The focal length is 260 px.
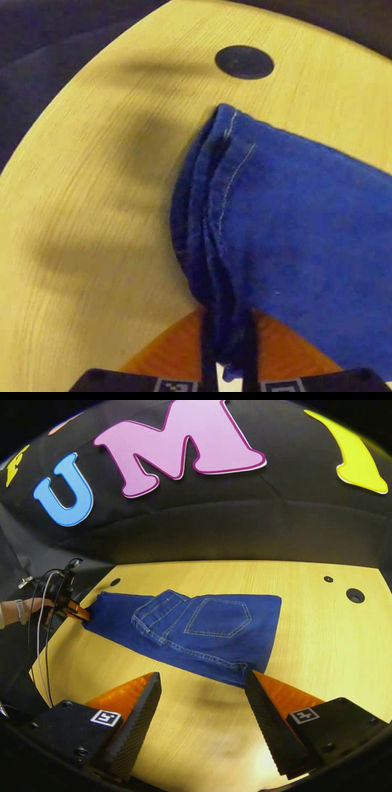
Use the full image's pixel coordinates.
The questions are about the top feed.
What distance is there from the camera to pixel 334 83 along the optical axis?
173 millimetres

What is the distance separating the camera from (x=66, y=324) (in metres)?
0.134

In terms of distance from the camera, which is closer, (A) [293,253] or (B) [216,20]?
(A) [293,253]

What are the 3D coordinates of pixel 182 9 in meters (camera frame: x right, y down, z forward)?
(-0.023, -0.217, 0.202)

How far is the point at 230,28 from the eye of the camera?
0.191 metres

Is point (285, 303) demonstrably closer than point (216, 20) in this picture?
Yes

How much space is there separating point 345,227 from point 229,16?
0.786 feet

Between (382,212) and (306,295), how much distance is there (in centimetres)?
8.4

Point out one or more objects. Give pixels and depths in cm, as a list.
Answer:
- jeans (346,266): 13.4 cm

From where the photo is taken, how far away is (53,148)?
0.539ft

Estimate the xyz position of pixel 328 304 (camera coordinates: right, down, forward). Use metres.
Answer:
(0.077, 0.075, 0.128)

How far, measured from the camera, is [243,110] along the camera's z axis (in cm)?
16.7

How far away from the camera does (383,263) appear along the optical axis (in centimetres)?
13.2

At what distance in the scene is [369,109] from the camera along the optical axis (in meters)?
0.168

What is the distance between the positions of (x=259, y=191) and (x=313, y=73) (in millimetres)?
129

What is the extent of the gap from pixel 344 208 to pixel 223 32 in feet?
0.640

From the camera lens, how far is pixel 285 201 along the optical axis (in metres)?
0.149
